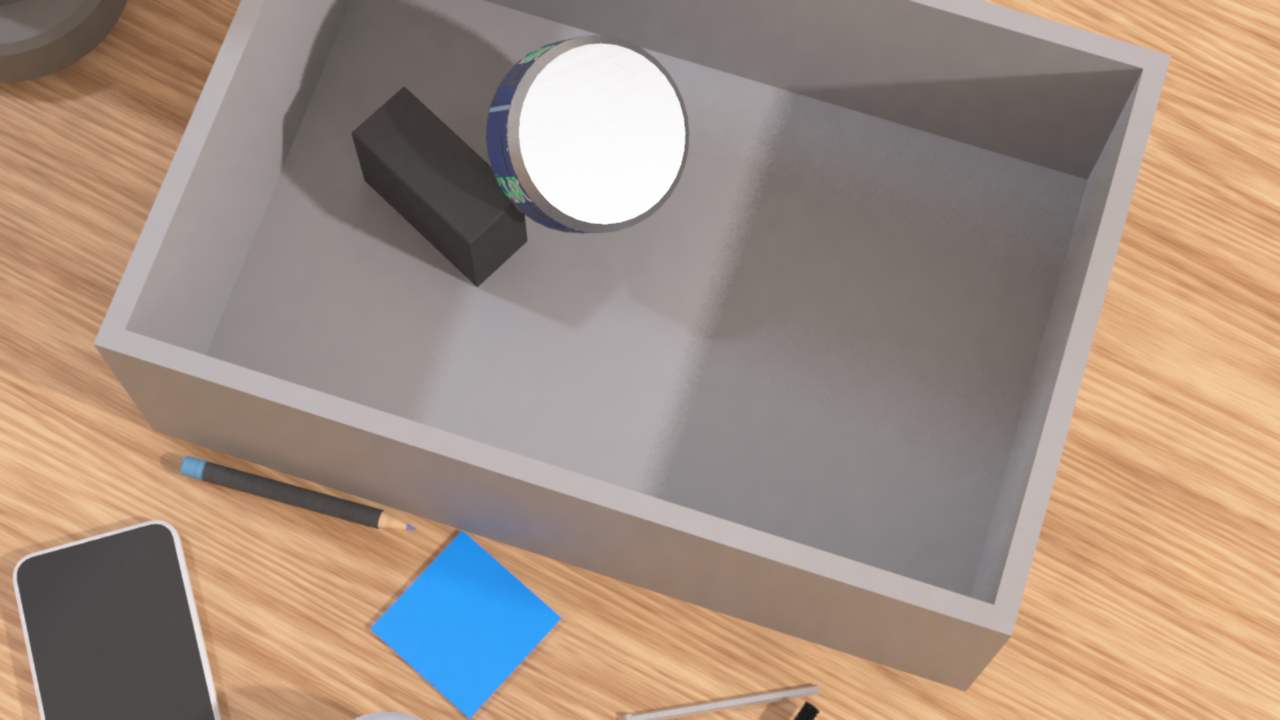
What's the z-distance of the box located at x=439, y=186 from the camera? Answer in inches. Round it.
Answer: 38 inches
Between the pen located at x=290, y=494 and the tile located at x=466, y=624, what's the distance? Answer in inches. Round it.
Answer: 4 inches
How far is the can located at x=588, y=135 from me, looking through this camera? Answer in inches. Round it.
Answer: 37 inches
distance camera the tile located at x=466, y=624
Answer in inches. Round it.
Answer: 38 inches
Measured from the camera, is the spot at x=146, y=38 farther than the spot at x=502, y=487?
Answer: yes
How far are the box located at x=439, y=186 and the can located at x=588, y=135 from each other? Answer in inches. Round it.
Answer: 3 inches
How much distance separates the camera from the pen located at x=290, y=494? Answer in inches. Round it.
Answer: 38 inches
